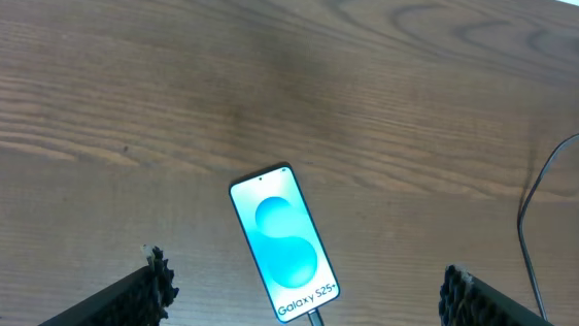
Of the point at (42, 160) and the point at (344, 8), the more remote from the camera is the point at (344, 8).
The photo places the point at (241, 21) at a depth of 426 millimetres.
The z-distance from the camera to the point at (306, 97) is 419 millimetres.
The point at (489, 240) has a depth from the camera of 422 millimetres.
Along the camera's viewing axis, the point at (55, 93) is 367 millimetres out.
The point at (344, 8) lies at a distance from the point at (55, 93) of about 364 millimetres.
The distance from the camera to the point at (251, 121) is 399 millimetres.
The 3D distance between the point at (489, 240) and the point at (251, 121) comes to 343 millimetres.
